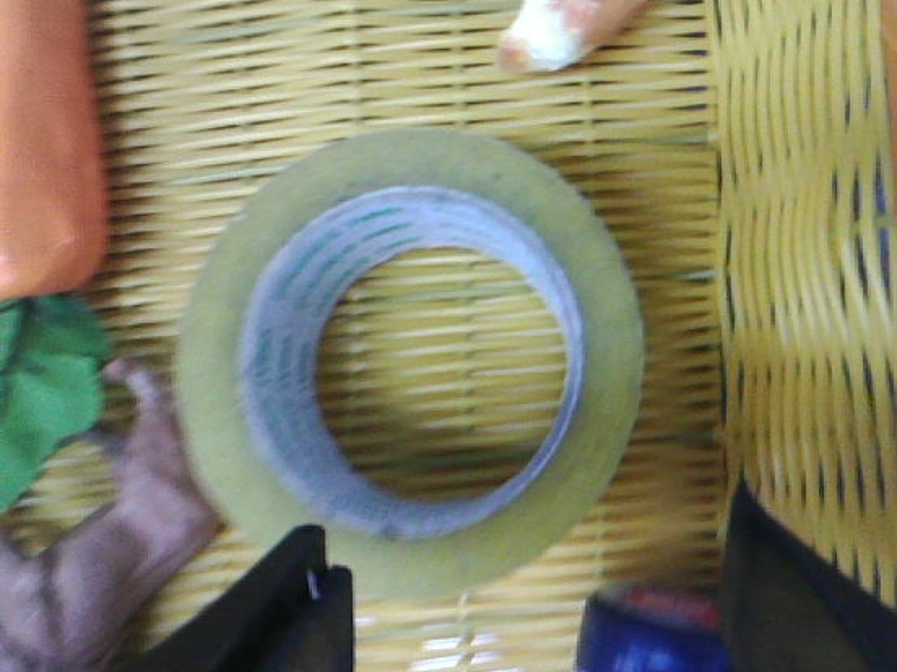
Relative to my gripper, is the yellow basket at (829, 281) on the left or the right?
right

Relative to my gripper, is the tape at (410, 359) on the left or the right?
left

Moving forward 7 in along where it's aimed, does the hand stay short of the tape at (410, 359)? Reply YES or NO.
NO

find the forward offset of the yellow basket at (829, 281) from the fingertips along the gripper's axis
~3.6 in

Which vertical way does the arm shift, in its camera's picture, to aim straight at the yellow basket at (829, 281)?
up

